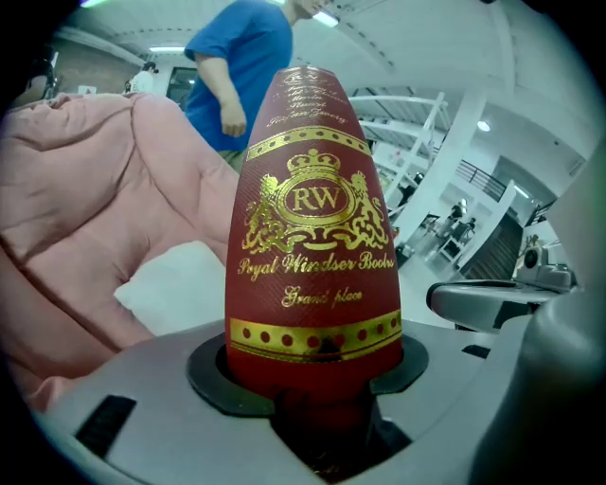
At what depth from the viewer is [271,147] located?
0.071m

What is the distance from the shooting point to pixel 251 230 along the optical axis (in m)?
0.064

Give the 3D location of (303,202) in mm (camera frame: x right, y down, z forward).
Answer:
(-1, -17, 60)

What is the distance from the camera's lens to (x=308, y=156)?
0.216 feet

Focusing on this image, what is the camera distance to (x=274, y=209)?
0.062 m

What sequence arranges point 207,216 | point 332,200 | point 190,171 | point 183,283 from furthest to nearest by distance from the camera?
1. point 207,216
2. point 190,171
3. point 183,283
4. point 332,200

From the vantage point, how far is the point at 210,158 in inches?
12.75

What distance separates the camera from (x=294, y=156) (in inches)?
2.62

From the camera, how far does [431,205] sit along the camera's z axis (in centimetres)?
140.8

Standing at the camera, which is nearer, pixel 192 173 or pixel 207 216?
pixel 192 173

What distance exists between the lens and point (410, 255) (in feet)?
5.276

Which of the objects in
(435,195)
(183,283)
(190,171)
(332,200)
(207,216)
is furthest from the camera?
(435,195)

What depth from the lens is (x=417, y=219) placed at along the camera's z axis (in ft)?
5.043

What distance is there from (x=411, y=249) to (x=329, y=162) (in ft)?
6.719

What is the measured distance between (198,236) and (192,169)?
7.23 inches

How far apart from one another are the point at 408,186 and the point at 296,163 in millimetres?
2063

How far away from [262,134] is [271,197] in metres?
0.052

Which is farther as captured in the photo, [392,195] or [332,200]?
[392,195]

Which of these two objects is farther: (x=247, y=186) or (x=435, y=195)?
(x=435, y=195)

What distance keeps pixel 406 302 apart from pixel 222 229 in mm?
1795

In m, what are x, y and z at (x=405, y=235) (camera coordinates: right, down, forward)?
(1.293, -0.085, 1.637)

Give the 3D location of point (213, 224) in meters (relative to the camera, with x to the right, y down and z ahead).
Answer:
(-0.261, -0.051, 0.361)

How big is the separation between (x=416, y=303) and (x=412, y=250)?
2.179 feet
